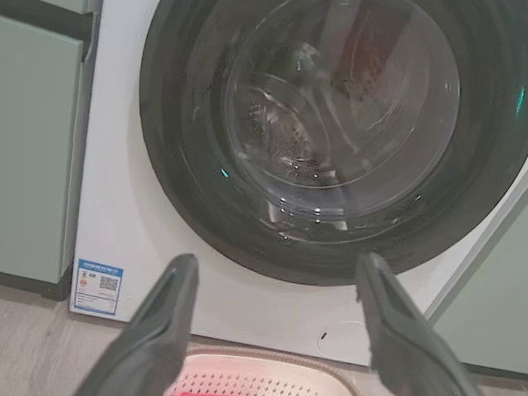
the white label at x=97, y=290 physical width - 7.1 centimeters
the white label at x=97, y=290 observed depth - 67.4 centimeters
